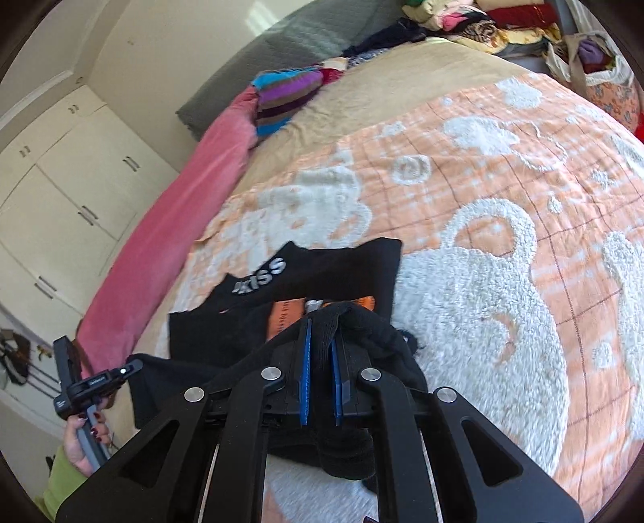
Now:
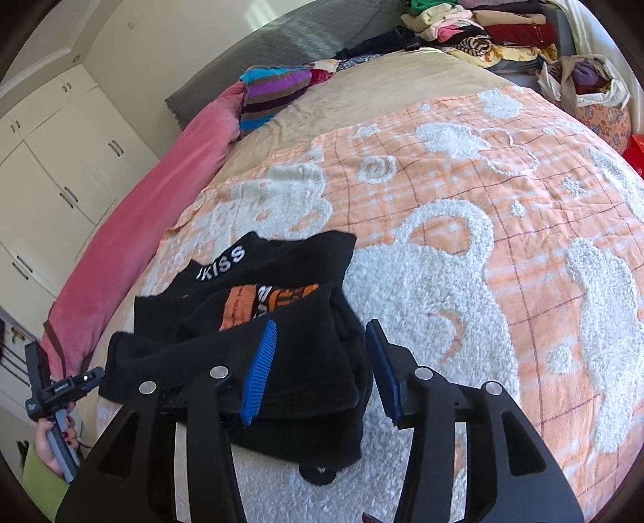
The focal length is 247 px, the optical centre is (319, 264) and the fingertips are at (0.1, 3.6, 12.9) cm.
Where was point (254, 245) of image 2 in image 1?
[294, 255]
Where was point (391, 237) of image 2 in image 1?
[436, 240]
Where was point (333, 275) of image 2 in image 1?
[385, 284]
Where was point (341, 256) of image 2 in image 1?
[391, 263]
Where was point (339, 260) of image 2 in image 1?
[390, 268]
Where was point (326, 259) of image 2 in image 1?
[377, 268]
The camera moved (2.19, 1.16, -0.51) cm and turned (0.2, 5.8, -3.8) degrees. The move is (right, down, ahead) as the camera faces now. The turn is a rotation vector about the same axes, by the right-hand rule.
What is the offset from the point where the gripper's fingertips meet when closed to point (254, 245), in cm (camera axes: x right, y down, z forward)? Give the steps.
Match in image 1: (294, 255)
Lens distortion: too large to triangulate
Depth ≈ 31.0 cm
Right of the camera ≈ -8.5 cm
Down from the camera ≈ -2.5 cm
From the fingertips = (right, down, depth) − fingertips = (-8.5, -2.5, 31.0) − (0.1, 3.6, 12.9) = (-8.6, -6.1, 18.1) cm
If I closed now, would that point be between the fingertips? no
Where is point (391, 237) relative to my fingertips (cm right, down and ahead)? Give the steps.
Match in image 1: (436, 240)
Lens distortion: too large to triangulate
Depth ≈ 23.8 cm
Right of the camera ≈ 7.1 cm
Down from the camera ≈ -2.7 cm
From the fingertips = (right, down, depth) − fingertips = (7.1, -2.7, 23.8) − (0.1, 3.6, 12.9) = (7.0, -6.3, 10.9) cm
If I closed now, would that point be between the fingertips? no
